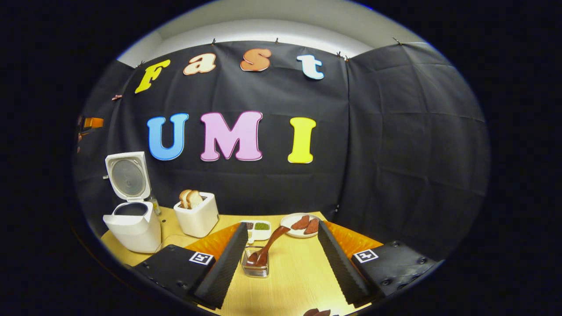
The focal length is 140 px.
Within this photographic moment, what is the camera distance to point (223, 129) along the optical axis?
2.376 ft

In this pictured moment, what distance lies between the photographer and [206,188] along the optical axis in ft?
2.440

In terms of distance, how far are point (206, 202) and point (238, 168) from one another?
299 mm

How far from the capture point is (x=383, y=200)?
0.614 meters

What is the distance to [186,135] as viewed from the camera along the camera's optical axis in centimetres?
68.4

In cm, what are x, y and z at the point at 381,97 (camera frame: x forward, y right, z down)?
(61.5, 61.0, -44.1)

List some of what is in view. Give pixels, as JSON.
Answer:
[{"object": "clear chopstick holder", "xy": [256, 262]}]

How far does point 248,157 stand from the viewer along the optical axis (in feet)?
2.514

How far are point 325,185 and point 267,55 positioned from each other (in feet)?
3.595

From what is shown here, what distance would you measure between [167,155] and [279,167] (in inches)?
27.96

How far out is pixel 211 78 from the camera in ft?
2.194

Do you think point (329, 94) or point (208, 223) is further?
point (329, 94)

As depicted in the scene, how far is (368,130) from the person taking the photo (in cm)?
73.6

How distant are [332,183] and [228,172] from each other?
65.7cm

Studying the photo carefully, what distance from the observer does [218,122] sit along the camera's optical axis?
2.344 feet

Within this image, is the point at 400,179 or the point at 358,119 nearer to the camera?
the point at 400,179

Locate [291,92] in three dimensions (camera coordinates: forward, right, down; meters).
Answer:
(0.763, 0.059, -0.471)
